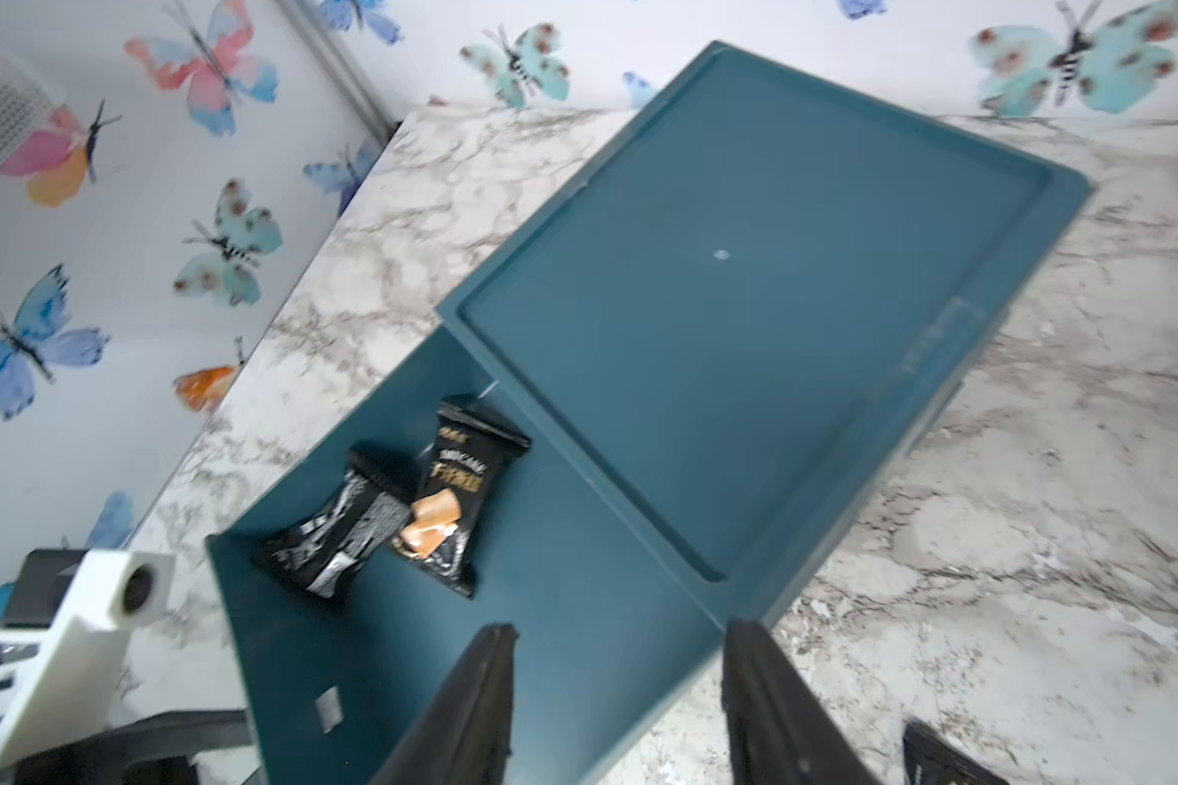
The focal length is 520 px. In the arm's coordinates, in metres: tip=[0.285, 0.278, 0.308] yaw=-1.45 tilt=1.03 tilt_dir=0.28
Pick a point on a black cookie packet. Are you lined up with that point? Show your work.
Black cookie packet: at (938, 766)
Spot straight below the gripper: (676, 679)
Offset right in the image ≈ 0.118 m
Offset up in the image ≈ -0.033 m
Image right, in the arm's axes = (cos(yaw), sin(yaw)) = (cos(-1.45), sin(-1.45)) = (0.121, -0.993)
Image up, in the arm's axes = (-sin(yaw), cos(yaw)) = (0.993, 0.121)
Move = offset right × image right + offset up × image up = 0.118 × (0.121, -0.993) + (-0.033) × (0.993, 0.121) = (-0.018, -0.121) m
New position = tip + move = (0.285, 0.278) + (-0.018, -0.121) = (0.267, 0.157) m
Length of the move = √((-0.018)² + (-0.121)²) = 0.122 m
Lined up (within 0.02 m)? 0.122 ≥ 0.02, so no
